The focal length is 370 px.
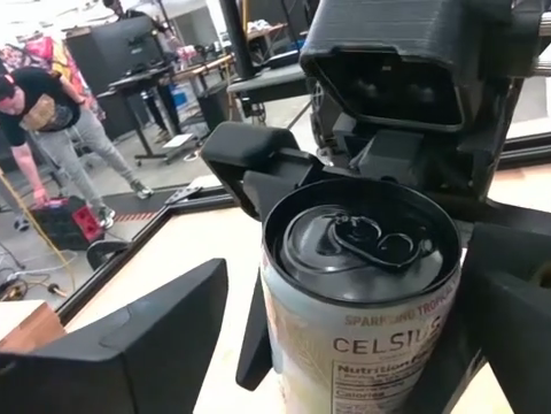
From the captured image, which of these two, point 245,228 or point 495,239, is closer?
point 495,239

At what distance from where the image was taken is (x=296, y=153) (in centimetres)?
15.7

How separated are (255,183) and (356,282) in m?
0.08

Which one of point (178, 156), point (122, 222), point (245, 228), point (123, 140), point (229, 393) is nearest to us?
point (229, 393)

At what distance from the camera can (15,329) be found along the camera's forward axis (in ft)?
0.76

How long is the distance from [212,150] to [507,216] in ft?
0.39

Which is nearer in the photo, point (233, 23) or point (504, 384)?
point (504, 384)

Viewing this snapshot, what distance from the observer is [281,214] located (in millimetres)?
102

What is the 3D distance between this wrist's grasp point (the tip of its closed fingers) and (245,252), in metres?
0.45

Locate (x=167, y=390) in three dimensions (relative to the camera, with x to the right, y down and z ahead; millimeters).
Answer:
(-21, 35, 73)

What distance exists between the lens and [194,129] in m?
4.56

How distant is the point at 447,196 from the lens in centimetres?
12.6

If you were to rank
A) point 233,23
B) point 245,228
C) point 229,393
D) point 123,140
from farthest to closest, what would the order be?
1. point 123,140
2. point 233,23
3. point 245,228
4. point 229,393

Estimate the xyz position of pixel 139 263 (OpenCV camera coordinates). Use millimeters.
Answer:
(-217, 91, 620)

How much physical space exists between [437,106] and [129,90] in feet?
14.23

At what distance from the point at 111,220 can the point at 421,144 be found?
3.37m

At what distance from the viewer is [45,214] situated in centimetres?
279.7

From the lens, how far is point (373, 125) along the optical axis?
0.14 metres

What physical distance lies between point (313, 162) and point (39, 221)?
319.1 centimetres

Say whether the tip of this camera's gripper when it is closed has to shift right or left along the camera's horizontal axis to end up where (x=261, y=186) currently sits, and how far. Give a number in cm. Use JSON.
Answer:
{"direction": "left", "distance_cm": 2.6}

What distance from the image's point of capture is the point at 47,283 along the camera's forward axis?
258.8cm

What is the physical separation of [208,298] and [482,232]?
75mm

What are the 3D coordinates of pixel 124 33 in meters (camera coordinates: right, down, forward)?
(-1.500, -1.733, 3.882)

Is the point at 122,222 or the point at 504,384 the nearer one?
the point at 504,384

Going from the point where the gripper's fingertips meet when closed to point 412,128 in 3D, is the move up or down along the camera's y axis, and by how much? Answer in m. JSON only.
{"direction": "up", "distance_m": 0.048}

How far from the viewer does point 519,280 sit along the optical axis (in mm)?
84

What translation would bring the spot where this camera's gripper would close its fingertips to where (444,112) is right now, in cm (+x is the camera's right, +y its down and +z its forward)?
(3.4, -5.1, 0.7)
